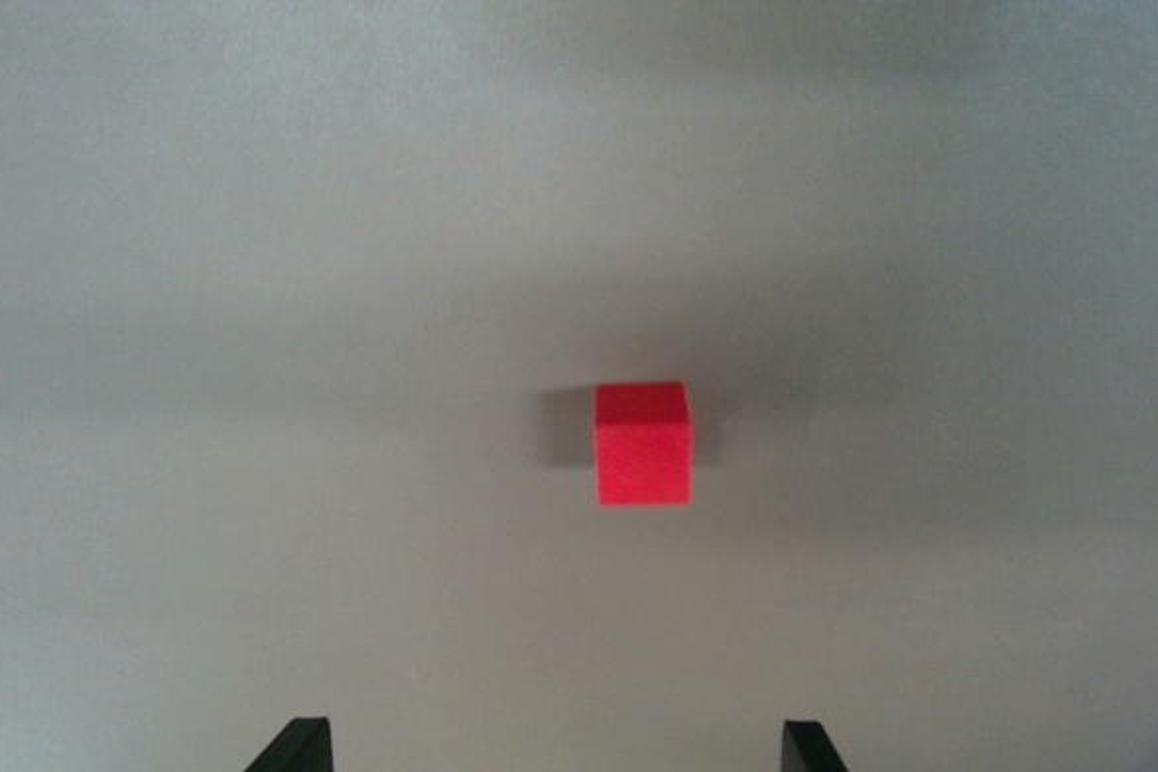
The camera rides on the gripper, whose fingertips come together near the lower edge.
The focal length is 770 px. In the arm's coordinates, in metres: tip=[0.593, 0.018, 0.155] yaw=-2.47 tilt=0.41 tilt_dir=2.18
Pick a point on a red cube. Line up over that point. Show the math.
Red cube: at (643, 418)
Spot straight below the gripper: (589, 439)
Error right in the image ≈ 0.021 m
Error up in the image ≈ 0.020 m
Image right, in the arm's axes = (cos(yaw), sin(yaw)) = (cos(-2.47), sin(-2.47)) = (-0.783, -0.622)
Image up, in the arm's axes = (-sin(yaw), cos(yaw)) = (0.622, -0.783)
Move = error right * image right + error up * image up = 0.021 * (-0.783, -0.622) + 0.020 * (0.622, -0.783) = (-0.004, -0.029) m
New position = tip + move = (0.593, 0.018) + (-0.004, -0.029) = (0.589, -0.011) m
Distance to move = sqrt((-0.004)^2 + (-0.029)^2) = 0.029 m
Lined up to begin with (within 0.02 m)? 0.029 >= 0.02, so no
